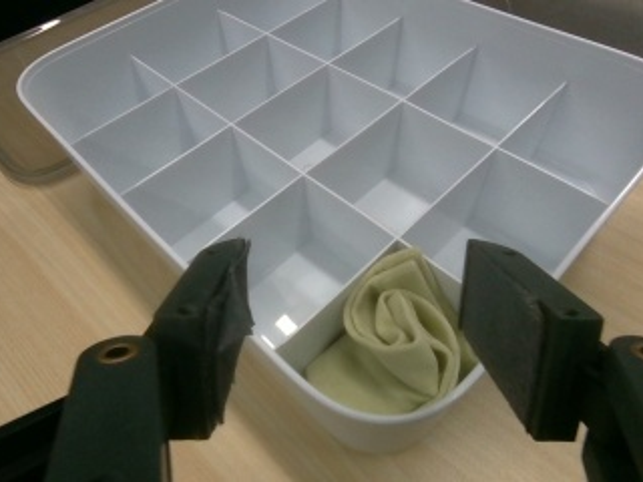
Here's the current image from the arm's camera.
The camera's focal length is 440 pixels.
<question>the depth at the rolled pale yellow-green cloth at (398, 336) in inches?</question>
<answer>6.7</answer>
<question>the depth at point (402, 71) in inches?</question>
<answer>13.1</answer>
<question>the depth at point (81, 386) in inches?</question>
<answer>2.3</answer>
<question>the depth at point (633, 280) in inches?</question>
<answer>9.4</answer>
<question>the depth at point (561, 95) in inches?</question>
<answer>10.3</answer>
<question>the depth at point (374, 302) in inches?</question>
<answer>7.6</answer>
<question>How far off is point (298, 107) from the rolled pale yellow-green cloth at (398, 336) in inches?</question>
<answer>6.9</answer>
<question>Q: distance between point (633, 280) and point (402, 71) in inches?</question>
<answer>8.2</answer>
